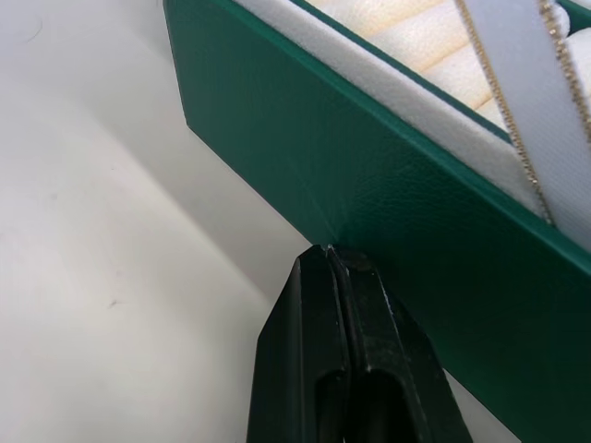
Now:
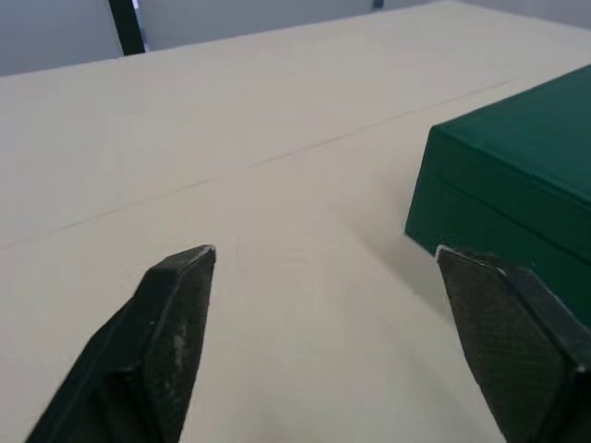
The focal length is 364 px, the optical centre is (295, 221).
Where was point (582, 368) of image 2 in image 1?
on the gripper
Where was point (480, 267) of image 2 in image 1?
on the gripper
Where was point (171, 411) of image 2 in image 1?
on the gripper
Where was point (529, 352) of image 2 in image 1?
on the gripper
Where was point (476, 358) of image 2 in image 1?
on the gripper
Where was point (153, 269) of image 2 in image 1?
on the gripper
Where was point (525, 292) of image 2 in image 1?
on the gripper
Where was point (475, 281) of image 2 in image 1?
on the gripper
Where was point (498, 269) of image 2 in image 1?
on the gripper
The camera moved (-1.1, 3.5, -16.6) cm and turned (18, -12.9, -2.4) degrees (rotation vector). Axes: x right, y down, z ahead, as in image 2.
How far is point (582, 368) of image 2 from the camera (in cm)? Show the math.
In image 1: it moves with the camera, so can't triangulate
Depth by eye ≈ 5.4 cm
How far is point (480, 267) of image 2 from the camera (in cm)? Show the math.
In image 1: it moves with the camera, so can't triangulate
Depth by eye ≈ 7.8 cm
